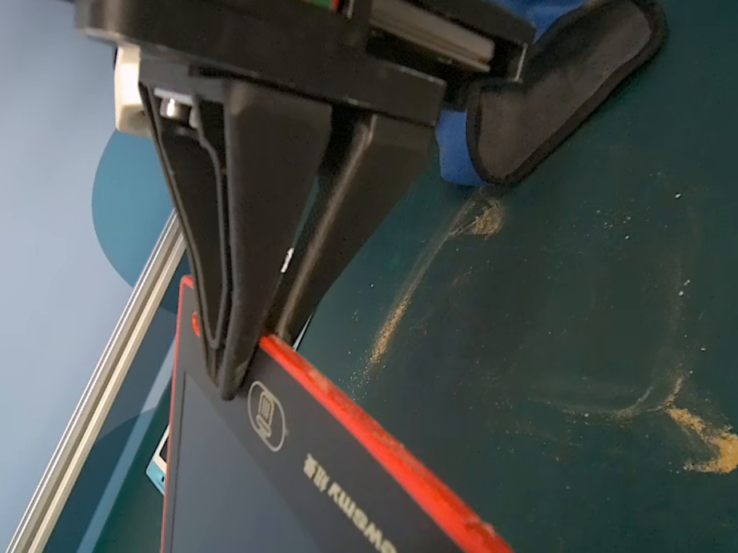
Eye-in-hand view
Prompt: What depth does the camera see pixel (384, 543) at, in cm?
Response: 9.0 cm

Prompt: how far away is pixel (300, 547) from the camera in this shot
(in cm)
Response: 11.4 cm

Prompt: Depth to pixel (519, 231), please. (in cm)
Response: 36.8 cm

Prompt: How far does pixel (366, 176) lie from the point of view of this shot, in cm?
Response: 10.8 cm

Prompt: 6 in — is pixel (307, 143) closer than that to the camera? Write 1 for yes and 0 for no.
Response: 1

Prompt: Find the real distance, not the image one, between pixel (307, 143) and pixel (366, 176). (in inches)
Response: 0.6 in

